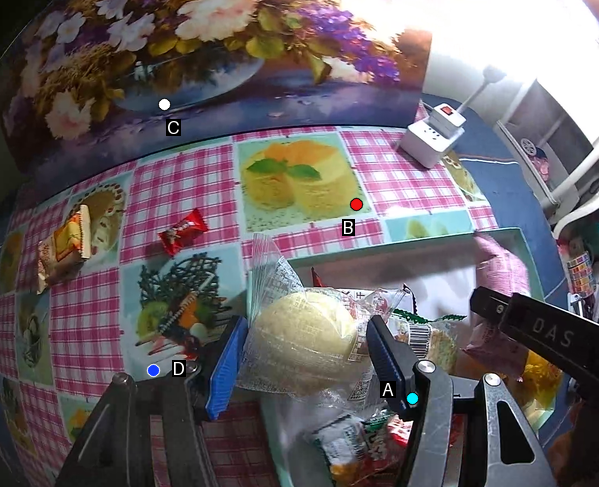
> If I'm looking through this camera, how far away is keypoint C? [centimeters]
20.3 cm
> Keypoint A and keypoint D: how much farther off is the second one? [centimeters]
8.8 cm
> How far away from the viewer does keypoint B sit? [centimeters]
22.1 cm
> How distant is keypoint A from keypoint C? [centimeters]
31.0 cm
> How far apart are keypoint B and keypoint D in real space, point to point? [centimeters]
23.2 cm
